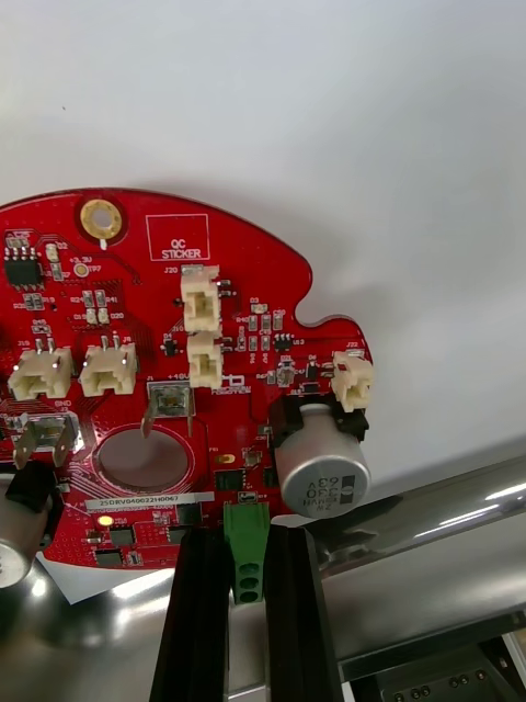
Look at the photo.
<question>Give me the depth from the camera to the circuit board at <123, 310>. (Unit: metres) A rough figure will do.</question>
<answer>In this image, the depth of the circuit board at <123, 310> is roughly 0.08 metres.</answer>
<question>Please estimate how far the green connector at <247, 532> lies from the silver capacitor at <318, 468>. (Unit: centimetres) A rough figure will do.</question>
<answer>The 3D distance between the green connector at <247, 532> and the silver capacitor at <318, 468> comes to 3 centimetres.</answer>
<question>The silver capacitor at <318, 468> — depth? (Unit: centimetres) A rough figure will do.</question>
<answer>The distance between the lens and the silver capacitor at <318, 468> is 8 centimetres.</answer>
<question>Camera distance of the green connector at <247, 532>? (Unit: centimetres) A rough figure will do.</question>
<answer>The green connector at <247, 532> has a depth from the camera of 10 centimetres.</answer>
